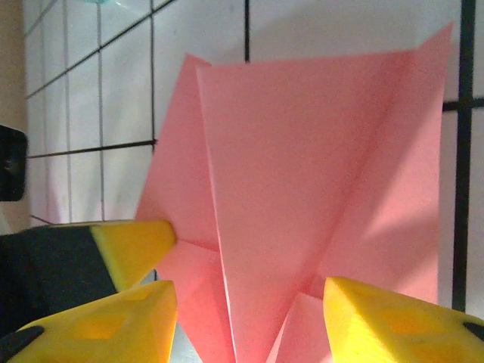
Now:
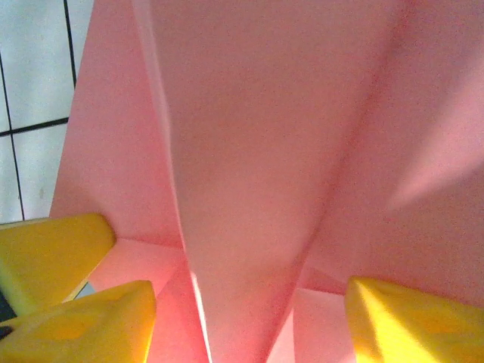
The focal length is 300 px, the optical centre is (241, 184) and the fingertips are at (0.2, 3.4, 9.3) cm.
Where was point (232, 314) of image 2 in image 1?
[251, 308]
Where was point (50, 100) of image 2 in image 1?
[133, 128]
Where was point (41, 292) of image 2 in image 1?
[128, 272]
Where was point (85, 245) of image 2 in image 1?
[155, 243]
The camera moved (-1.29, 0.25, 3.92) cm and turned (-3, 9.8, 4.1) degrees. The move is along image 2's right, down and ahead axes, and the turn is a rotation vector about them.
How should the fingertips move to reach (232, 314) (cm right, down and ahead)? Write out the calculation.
Same point in image 1: (251, 308)
Lens distortion: small
With the camera's turn undone = (251, 308) rotated by (3, -9.8, -4.1) degrees = (208, 292)
Parallax in x = 208 - 232 = -24 px
Pixels from centre = 208 - 241 = -33 px
Depth = (focal length · move right - pixels from centre · move ahead) / parallax = (300 · (-1.29) - (-33) · 3.92) / (-24) = (-387 - (-129.36)) / (-24) = -257.64 / (-24) = 10.7 cm
Right of the camera = (x - centre x) · depth / focal length = (232 - 241) · 10.7 / 300 = -0.3 cm
Down from the camera = (y - centre y) · depth / focal length = (314 - 184) · 10.7 / 300 = 4.6 cm
Offset = (right, down, depth) - fingertips = (-0.3, 4.6, 10.7) - (0.2, 3.4, 9.3) = (-0.5, 1.2, 1.4) cm
Between the fingers? maybe
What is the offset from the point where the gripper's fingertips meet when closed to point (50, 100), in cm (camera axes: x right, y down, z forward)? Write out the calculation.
Same point in image 1: (133, 128)
Lens distortion: small
With the camera's turn undone = (133, 128) rotated by (3, -9.8, -4.1) degrees = (64, 117)
Parallax in y = 117 - 100 = 17 px
Pixels from centre = 117 - 184 = -67 px
Depth = (focal length · move down - pixels from centre · move ahead) / parallax = (300 · 0.25 - (-67) · 3.92) / 17 = (75 - (-262.64)) / 17 = 337.64 / 17 = 19.9 cm
Right of the camera ≈ -12.9 cm
Down from the camera ≈ -5.6 cm
Offset = (right, down, depth) - fingertips = (-12.9, -5.6, 19.9) - (0.2, 3.4, 9.3) = (-13.1, -9.0, 10.6) cm
Between the fingers? no
